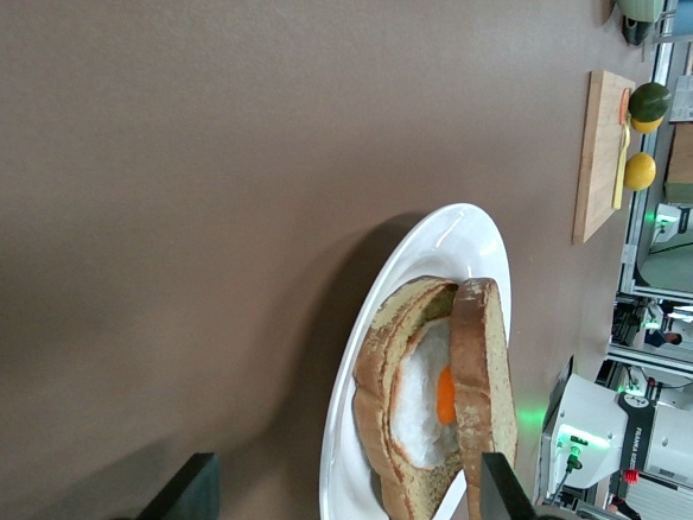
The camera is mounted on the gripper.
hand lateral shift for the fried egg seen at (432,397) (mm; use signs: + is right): 40
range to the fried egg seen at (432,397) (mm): 257
